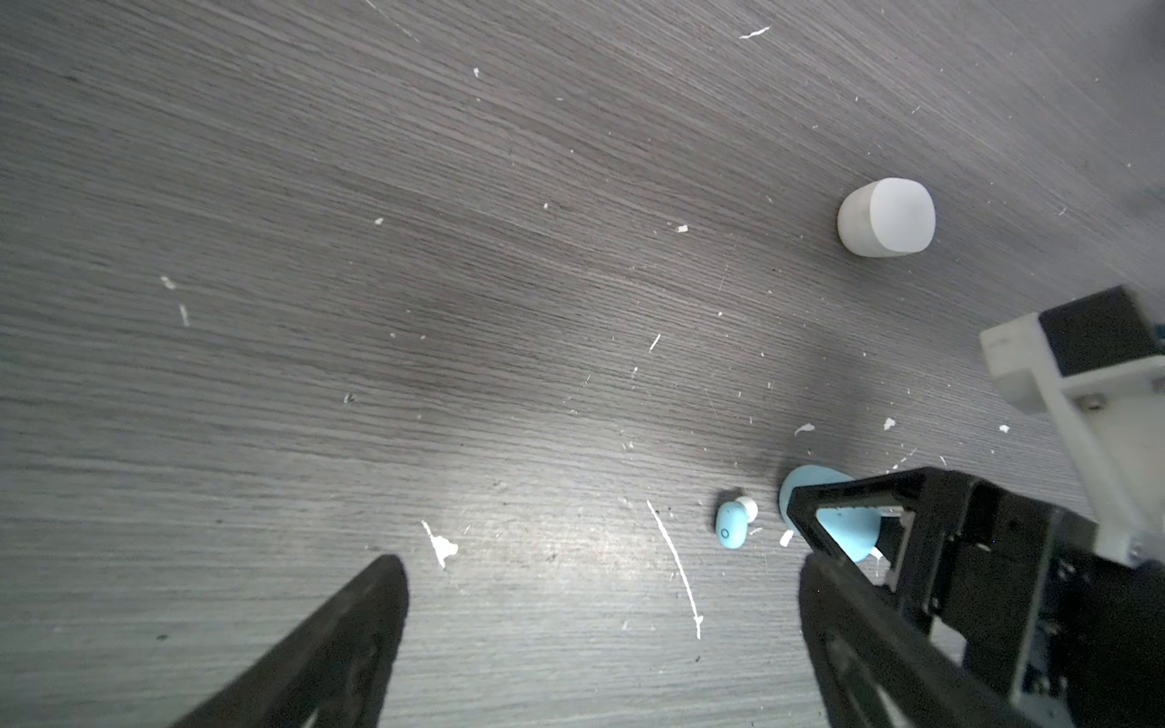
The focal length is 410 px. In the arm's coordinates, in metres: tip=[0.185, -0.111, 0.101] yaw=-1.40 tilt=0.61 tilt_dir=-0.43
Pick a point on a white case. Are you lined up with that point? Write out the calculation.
White case: pixel (886, 217)
Going straight down, the gripper lands at: (514, 475)
Gap right in the picture ≈ 0.206 m
Gap up in the picture ≈ 0.123 m
Picture right, in the arm's axes = (cos(yaw), sin(yaw)) = (cos(-1.40), sin(-1.40)) = (0.170, -0.985)
Picture up, in the arm's axes = (-sin(yaw), cos(yaw)) = (0.985, 0.170)
Move = gap right × picture right + gap up × picture up = 0.206 × (0.170, -0.985) + 0.123 × (0.985, 0.170) = (0.156, -0.182) m
New position = tip + move = (0.185, -0.111) + (0.156, -0.182) = (0.341, -0.293) m
Distance to move = √(0.156² + (-0.182)²) = 0.240 m
Lined up (within 0.02 m)? 0.240 ≥ 0.02, so no
